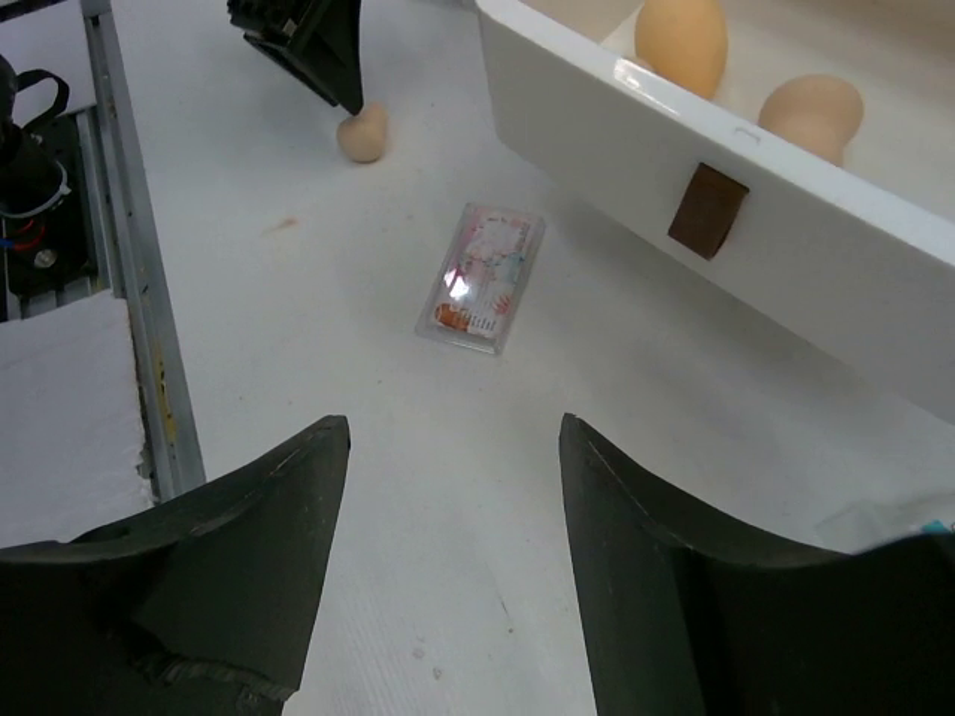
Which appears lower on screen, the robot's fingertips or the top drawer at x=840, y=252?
the robot's fingertips
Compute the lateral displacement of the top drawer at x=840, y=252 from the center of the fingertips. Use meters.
0.13 meters right
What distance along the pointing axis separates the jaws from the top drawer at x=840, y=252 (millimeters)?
72 millimeters
